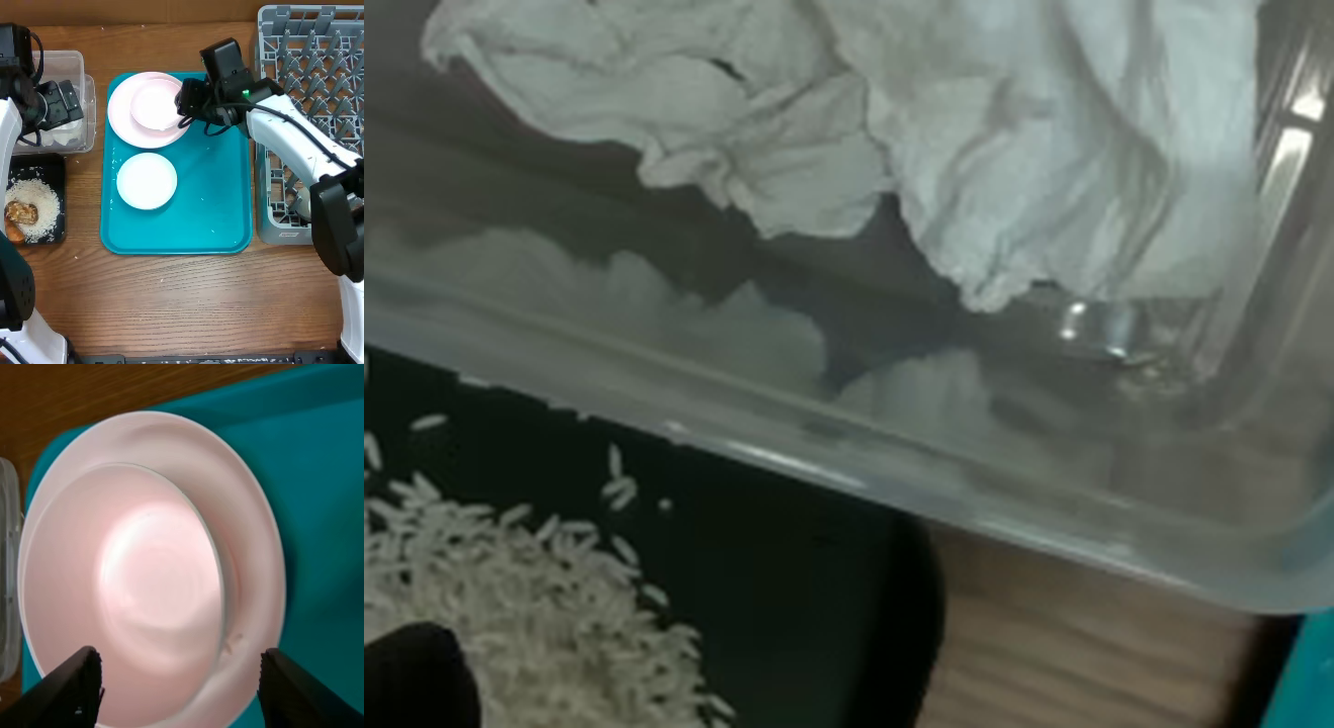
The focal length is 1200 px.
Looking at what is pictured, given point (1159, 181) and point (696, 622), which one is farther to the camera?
point (696, 622)

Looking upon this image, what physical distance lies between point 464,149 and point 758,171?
60mm

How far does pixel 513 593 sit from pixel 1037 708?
11.1 cm

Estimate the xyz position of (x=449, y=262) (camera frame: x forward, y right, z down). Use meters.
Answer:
(0.248, -0.076, -0.020)

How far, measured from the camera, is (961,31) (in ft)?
0.676

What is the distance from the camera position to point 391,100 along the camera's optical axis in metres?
0.246

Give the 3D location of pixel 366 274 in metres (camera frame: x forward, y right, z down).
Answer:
(0.250, -0.093, -0.018)

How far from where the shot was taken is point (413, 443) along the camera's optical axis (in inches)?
10.14

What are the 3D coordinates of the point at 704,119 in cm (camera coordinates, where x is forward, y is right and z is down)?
(23.0, -2.7, -4.6)

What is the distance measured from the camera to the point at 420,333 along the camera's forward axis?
9.68 inches

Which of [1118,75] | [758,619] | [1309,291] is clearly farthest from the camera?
[758,619]

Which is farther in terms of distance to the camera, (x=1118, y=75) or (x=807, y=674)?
(x=807, y=674)

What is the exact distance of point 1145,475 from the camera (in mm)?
245

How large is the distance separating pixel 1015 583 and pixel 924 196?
87mm

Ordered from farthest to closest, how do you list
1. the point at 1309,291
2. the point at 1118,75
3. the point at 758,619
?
1. the point at 758,619
2. the point at 1309,291
3. the point at 1118,75

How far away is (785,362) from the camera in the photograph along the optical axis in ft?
0.801

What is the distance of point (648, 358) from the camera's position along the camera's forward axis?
244 mm

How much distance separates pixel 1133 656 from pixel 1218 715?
0.076 ft

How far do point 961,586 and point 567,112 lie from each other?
0.405 ft

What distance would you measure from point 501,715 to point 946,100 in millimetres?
155

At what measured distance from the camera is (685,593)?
25.8 cm

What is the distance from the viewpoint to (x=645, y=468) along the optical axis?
254 mm
